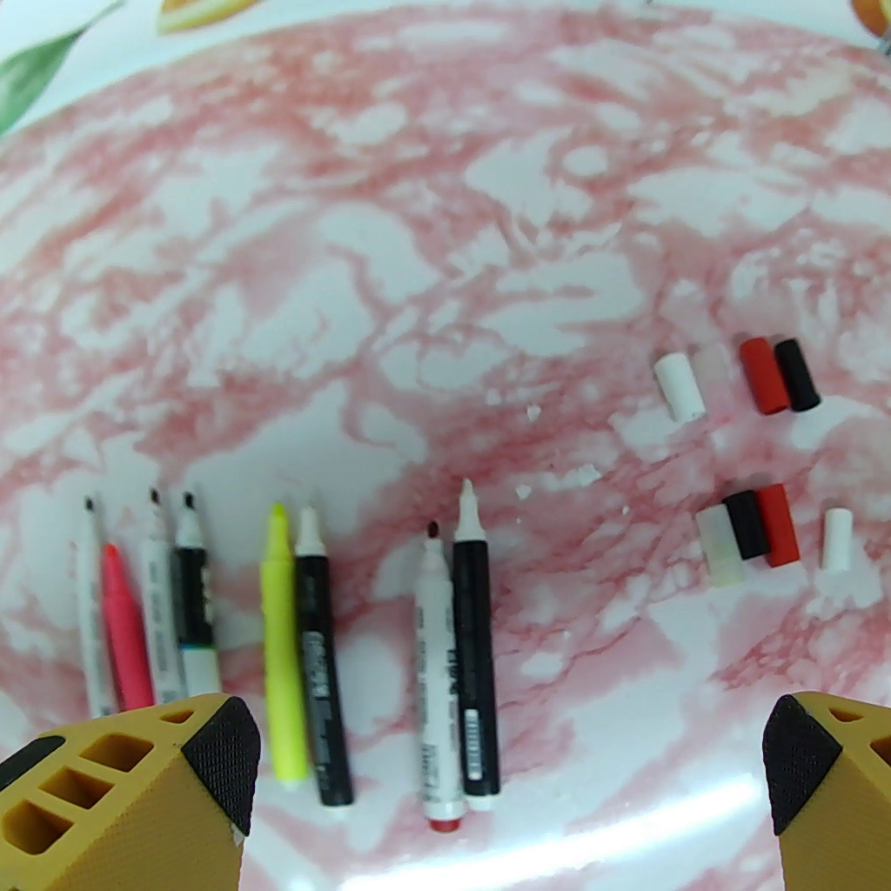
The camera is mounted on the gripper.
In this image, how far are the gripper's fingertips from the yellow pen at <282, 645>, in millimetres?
152 mm
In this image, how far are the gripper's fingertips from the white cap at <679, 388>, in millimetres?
208 mm
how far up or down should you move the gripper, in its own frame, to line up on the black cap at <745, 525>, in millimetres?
61 mm down
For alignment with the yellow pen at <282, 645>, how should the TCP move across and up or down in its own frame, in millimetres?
81 mm to the left; 85 mm down
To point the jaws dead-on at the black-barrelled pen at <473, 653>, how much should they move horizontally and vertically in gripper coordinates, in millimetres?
4 mm to the left; 89 mm down
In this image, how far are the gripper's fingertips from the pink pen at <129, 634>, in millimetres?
200 mm
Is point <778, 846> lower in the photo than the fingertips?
yes
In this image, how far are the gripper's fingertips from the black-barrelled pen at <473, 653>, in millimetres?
133 mm
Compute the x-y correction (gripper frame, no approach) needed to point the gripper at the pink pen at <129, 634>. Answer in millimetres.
156 mm to the left; 84 mm down
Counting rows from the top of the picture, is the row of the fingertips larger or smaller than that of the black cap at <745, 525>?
larger
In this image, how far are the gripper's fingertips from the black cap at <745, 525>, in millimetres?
193 mm
